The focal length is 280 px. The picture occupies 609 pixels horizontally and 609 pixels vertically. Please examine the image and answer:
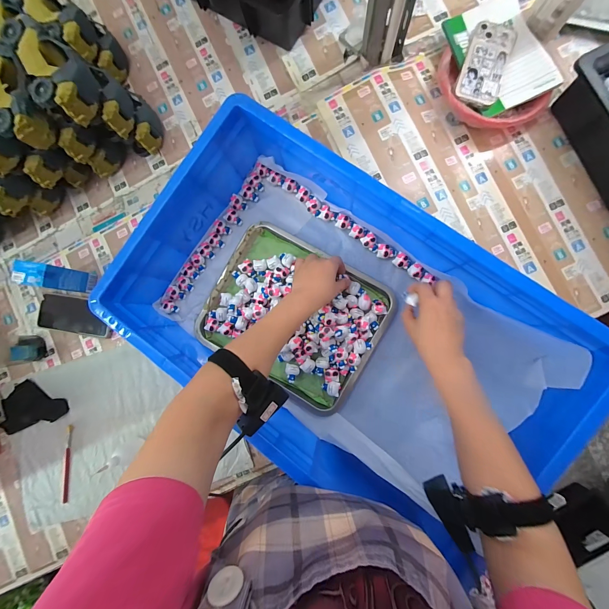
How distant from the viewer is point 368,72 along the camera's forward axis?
0.526 metres

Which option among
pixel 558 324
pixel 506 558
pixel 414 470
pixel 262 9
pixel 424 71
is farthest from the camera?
pixel 424 71

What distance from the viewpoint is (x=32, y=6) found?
0.504 metres

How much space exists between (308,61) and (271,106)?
0.108 metres

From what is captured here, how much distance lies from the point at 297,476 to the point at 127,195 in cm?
62.7

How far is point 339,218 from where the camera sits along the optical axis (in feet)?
1.657

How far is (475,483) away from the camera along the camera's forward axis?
0.301 m

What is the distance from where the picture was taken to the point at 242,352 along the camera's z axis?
1.041ft

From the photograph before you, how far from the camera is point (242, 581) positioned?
18.8 cm

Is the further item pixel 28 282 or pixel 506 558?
pixel 28 282

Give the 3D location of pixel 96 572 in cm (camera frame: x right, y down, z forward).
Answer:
(-11.8, 15.1, 15.6)

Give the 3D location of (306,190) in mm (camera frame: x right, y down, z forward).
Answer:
(4, -210, 508)

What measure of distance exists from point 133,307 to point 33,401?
1.071 ft

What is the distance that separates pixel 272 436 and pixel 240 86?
2.161 feet

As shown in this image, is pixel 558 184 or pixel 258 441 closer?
pixel 258 441

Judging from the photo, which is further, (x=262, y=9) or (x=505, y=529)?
(x=262, y=9)

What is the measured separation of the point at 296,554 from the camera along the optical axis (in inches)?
8.66

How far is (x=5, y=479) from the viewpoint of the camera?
22.25 inches

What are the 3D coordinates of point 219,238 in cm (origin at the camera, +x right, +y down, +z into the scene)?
(-16.6, -12.8, 53.6)

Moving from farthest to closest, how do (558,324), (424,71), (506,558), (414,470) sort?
(424,71), (414,470), (558,324), (506,558)

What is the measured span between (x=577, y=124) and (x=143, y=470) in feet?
2.647

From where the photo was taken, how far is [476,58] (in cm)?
48.6

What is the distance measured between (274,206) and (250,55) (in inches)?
12.57
